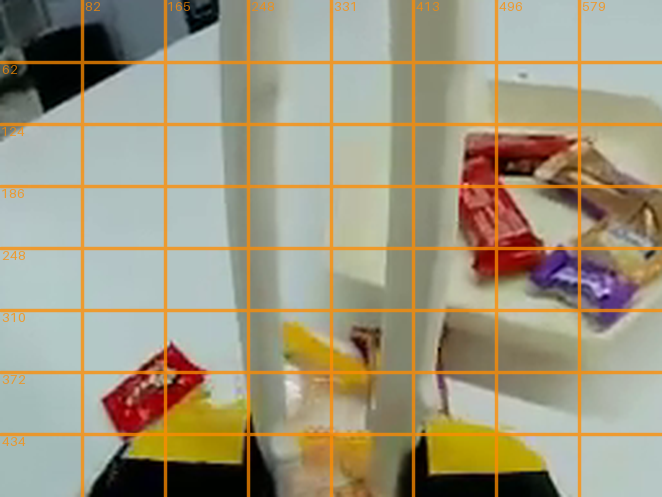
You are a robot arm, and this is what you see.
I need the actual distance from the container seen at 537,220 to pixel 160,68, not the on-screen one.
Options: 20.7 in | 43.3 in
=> 20.7 in
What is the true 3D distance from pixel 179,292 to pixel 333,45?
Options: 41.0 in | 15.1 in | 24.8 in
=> 15.1 in
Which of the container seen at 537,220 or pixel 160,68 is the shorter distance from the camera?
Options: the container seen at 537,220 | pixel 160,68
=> the container seen at 537,220
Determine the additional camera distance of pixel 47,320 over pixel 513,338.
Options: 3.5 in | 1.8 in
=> 3.5 in
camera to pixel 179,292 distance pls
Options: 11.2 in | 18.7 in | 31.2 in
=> 11.2 in
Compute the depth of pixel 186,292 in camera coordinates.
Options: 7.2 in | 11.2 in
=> 11.2 in
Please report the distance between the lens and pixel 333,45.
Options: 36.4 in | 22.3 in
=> 22.3 in
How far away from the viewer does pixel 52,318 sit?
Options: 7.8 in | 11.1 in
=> 11.1 in
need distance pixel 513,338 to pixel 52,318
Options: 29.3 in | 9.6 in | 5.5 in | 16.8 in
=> 9.6 in
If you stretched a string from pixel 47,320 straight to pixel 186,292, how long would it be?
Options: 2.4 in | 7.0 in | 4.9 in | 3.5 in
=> 3.5 in
